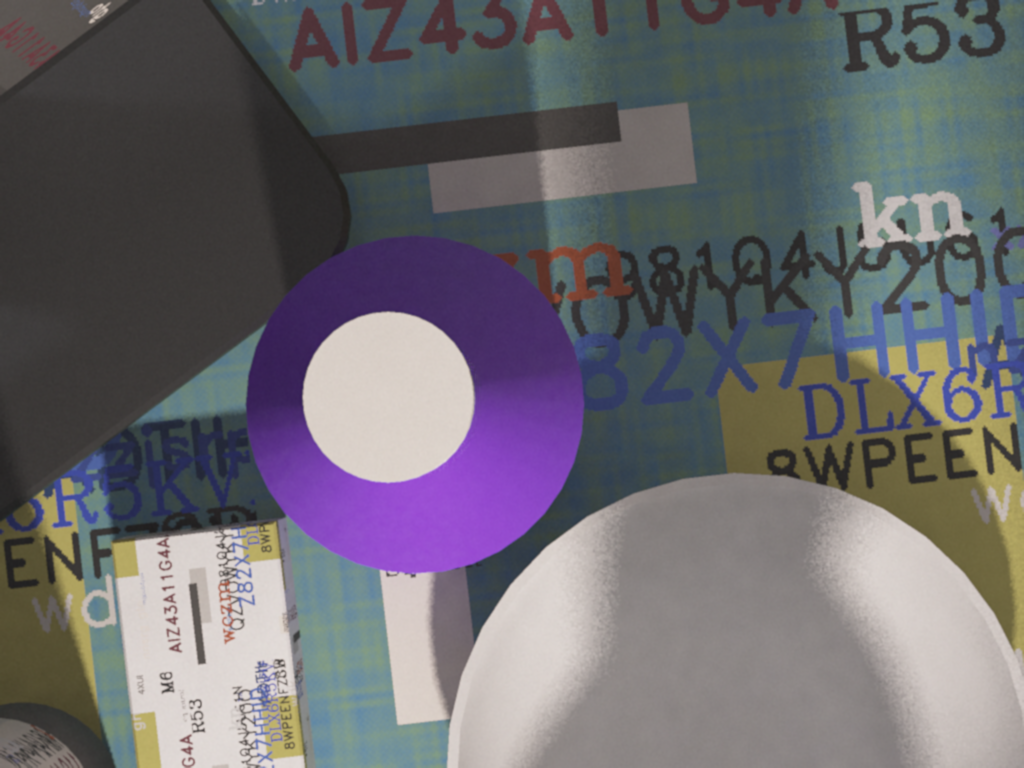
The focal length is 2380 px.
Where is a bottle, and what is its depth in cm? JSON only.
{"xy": [414, 404], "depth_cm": 41.9}
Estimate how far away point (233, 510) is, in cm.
72.0
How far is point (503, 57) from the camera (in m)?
0.72
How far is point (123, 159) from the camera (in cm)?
71.2
